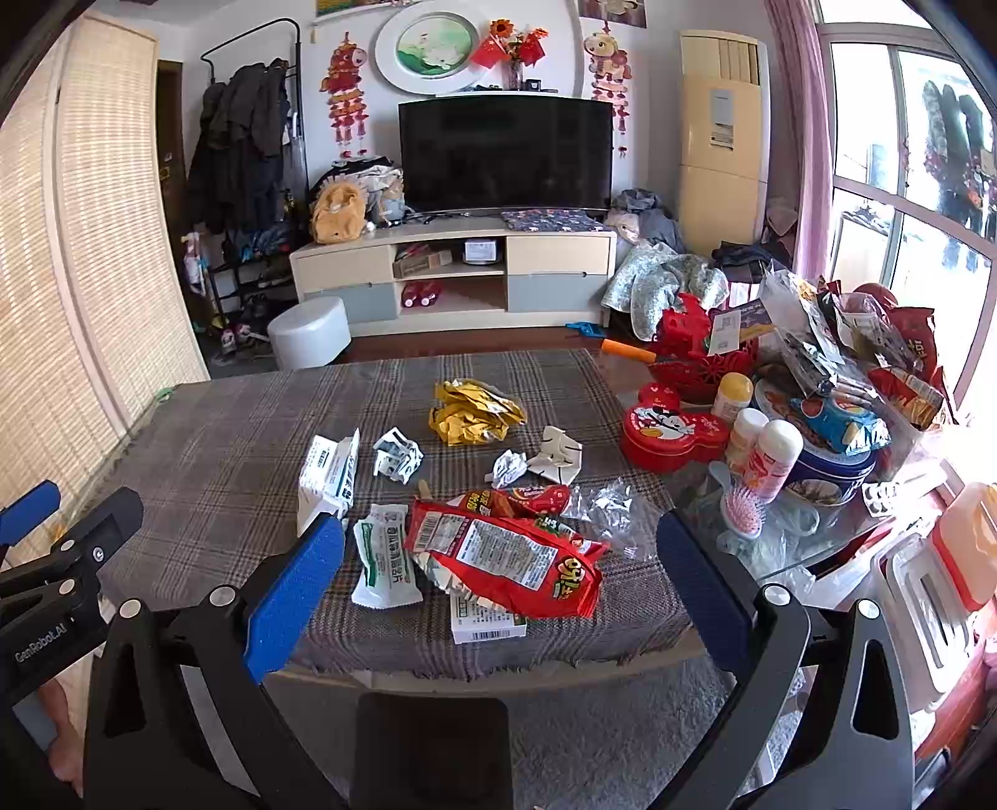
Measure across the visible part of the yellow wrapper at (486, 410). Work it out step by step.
Physical span ≈ 12.6 cm
Endpoints: (429, 414), (522, 408)
Span in pixels = √((522 - 429)² + (414 - 408)²) = 93 px
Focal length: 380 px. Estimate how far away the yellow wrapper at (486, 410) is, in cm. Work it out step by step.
Distance from the camera = focal length · physical span / span in pixels = 380 · 12.6 / 93 = 51.5 cm
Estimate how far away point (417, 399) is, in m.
0.619
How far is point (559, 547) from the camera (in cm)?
31.5
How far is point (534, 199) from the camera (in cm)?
177.5
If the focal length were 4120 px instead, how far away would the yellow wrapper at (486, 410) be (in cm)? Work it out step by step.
Distance from the camera = focal length · physical span / span in pixels = 4120 · 12.6 / 93 = 558.2 cm
